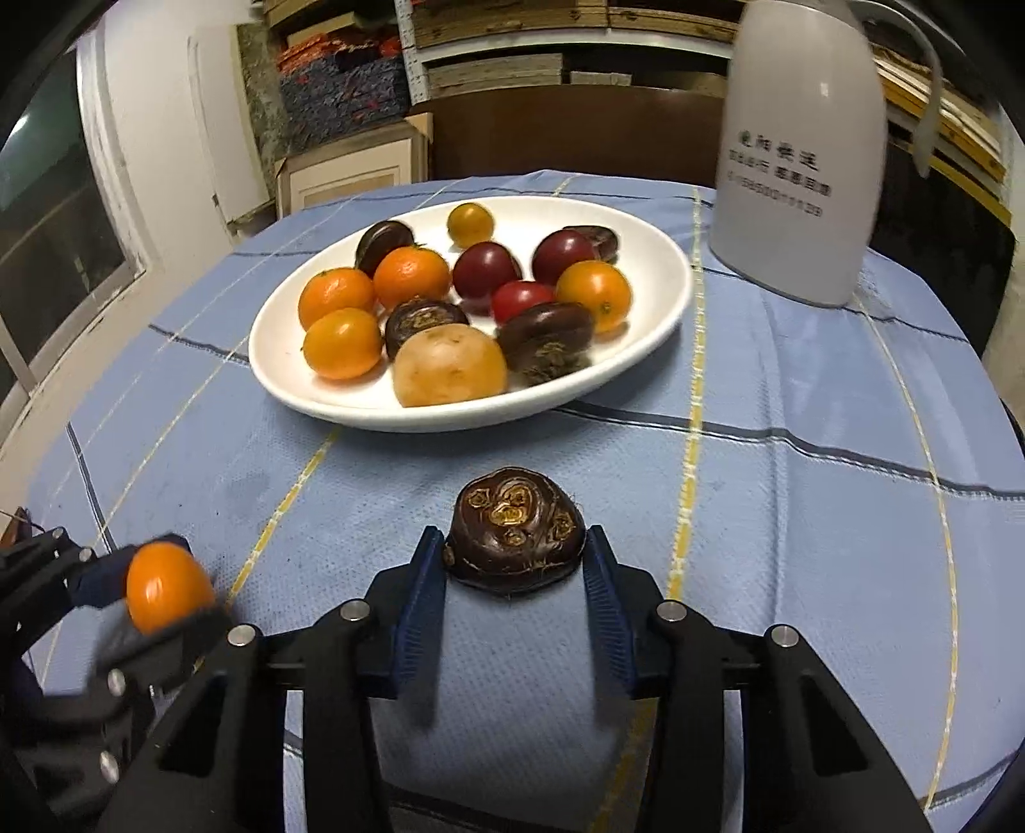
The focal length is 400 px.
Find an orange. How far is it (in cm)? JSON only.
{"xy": [343, 288], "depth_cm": 18.7}
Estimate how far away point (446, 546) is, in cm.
11.8
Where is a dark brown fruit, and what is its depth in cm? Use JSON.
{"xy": [517, 530], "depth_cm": 11.1}
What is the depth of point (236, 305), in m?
0.303
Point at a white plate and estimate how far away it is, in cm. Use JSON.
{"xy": [653, 261], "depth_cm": 21.0}
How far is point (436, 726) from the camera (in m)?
0.094
